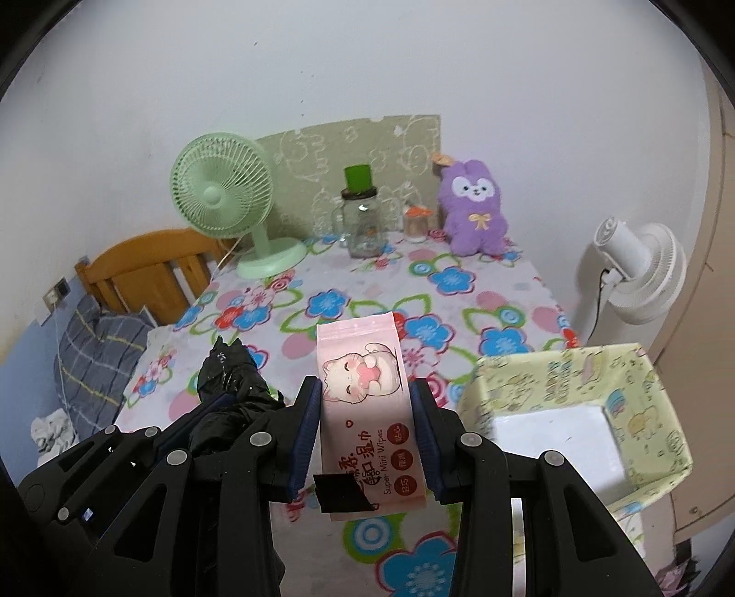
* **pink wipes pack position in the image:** (x=367, y=394)
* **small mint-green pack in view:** No.
